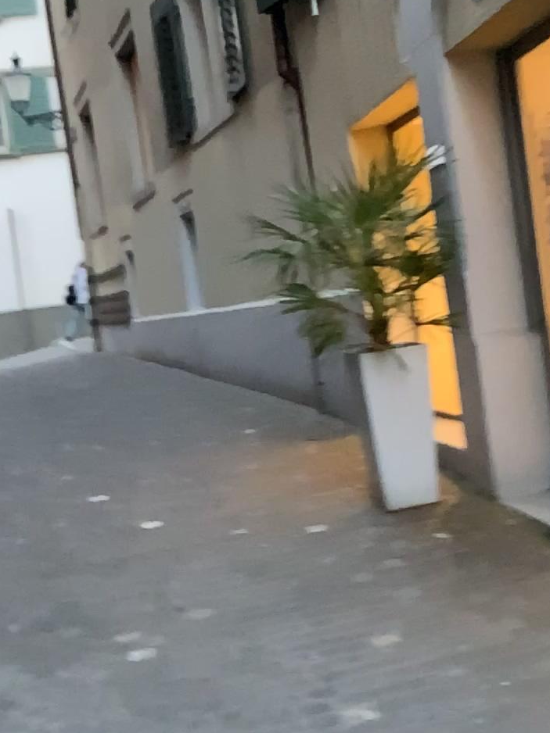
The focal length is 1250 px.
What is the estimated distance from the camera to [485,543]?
15.6 ft

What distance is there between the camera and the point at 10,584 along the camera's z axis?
5.08 m

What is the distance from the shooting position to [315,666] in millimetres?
3687

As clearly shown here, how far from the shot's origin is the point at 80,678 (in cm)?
387

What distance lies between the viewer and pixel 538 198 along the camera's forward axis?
15.7 feet
